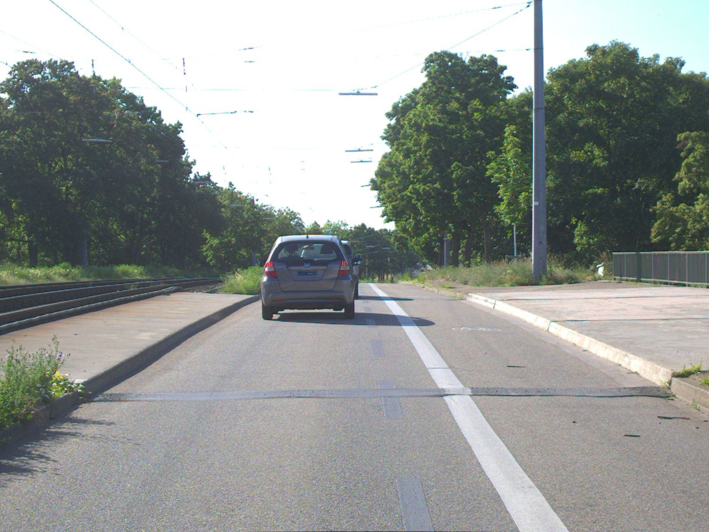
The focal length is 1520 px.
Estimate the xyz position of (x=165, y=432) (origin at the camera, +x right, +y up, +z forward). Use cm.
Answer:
(-143, -126, 1158)

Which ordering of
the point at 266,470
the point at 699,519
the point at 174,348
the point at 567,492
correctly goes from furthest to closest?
the point at 174,348 > the point at 266,470 > the point at 567,492 > the point at 699,519

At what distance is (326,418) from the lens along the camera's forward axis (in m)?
12.4

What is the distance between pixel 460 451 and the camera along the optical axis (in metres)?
10.7

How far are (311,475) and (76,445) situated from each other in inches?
84.1

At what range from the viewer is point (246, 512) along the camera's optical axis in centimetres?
834

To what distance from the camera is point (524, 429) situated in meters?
11.9

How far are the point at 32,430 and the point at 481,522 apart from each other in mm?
4328

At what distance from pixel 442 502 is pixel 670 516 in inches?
50.6

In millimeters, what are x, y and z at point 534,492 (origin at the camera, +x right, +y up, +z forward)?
(1072, -1338, 9032)

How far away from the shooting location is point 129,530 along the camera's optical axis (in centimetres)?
790

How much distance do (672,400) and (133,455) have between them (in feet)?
19.3

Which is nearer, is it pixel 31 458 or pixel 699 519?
pixel 699 519

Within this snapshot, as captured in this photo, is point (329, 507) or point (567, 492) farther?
point (567, 492)

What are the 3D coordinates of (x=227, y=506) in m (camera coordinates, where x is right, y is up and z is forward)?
(-0.70, -1.33, 8.42)

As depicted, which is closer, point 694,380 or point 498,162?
point 694,380

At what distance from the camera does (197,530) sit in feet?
25.9

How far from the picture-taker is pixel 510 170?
58973 mm

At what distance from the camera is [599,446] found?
11.0 m

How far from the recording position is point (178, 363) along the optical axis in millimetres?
17755

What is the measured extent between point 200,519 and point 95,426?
3.95 metres

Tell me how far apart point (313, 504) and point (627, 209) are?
5425cm

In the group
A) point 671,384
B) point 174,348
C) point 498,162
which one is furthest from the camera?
point 498,162
